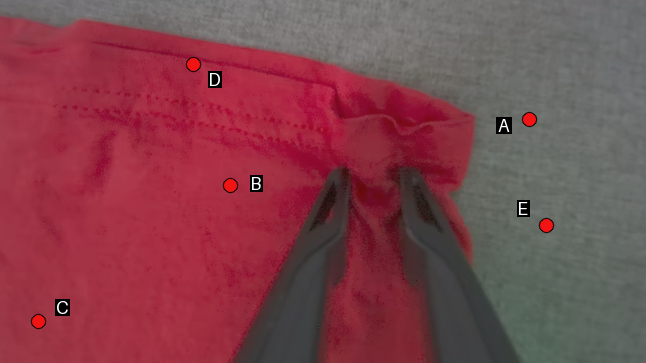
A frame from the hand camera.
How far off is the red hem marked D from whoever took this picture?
10.9 centimetres

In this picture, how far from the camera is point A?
9.4 centimetres

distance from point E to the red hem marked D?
11.0 centimetres

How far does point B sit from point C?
6.7 centimetres

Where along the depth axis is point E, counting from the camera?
9.0 centimetres

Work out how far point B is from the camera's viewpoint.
10.5 centimetres

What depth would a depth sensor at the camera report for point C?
11.1 centimetres

